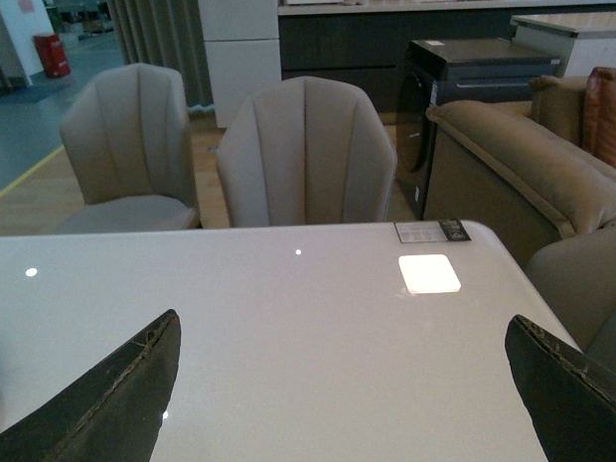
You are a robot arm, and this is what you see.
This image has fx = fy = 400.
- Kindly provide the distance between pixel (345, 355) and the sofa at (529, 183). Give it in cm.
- Straight-line distance, pixel (345, 355) to the sofa at (529, 183): 91.2 cm.
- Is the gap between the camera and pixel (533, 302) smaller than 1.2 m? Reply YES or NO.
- YES
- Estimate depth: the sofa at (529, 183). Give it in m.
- From where the picture was taken, the sofa at (529, 183) is about 1.156 m away.
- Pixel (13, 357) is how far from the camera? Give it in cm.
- The camera is separated from pixel (13, 357) by 54.5 cm.
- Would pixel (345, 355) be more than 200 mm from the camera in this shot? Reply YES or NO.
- YES
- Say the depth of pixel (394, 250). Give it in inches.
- The camera sees pixel (394, 250) at a depth of 29.9 in.
